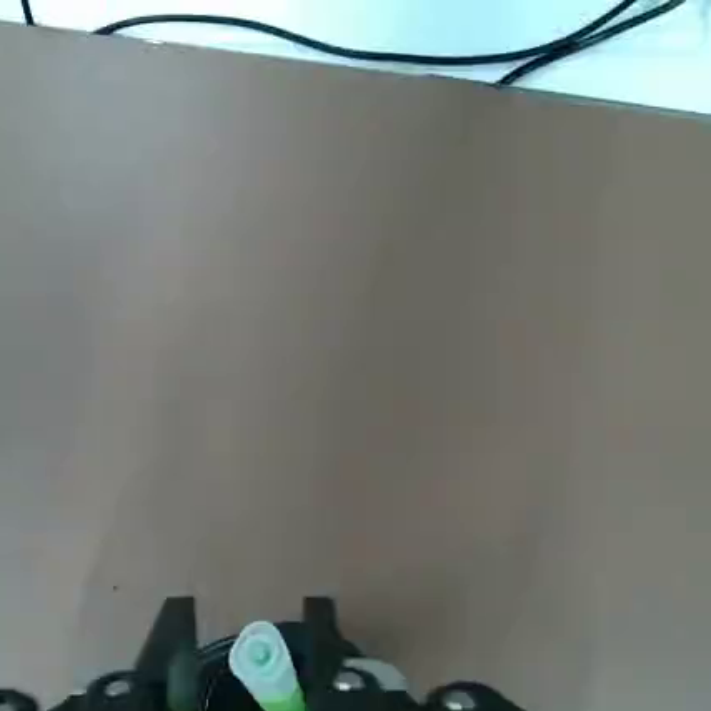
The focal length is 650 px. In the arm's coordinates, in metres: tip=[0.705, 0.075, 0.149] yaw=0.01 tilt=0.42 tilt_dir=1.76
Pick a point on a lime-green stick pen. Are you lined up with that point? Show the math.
Lime-green stick pen: at (268, 673)
Going straight down, the gripper lands at: (253, 628)
Error right in the picture ~ 0.004 m
Error up in the picture ~ -0.010 m
Picture right, in the arm's axes = (cos(yaw), sin(yaw)) = (cos(0.01), sin(0.01)) = (1.000, 0.010)
Picture up, in the arm's axes = (-sin(yaw), cos(yaw)) = (-0.010, 1.000)
Move = error right * picture right + error up * picture up = 0.004 * (1.000, 0.010) + (-0.010) * (-0.010, 1.000) = (0.004, -0.010) m
New position = tip + move = (0.705, 0.075) + (0.004, -0.010) = (0.709, 0.065) m
Distance to move = sqrt(0.004**2 + (-0.010)**2) = 0.011 m
Lined up (within 0.02 m)? 0.011 < 0.02, so yes
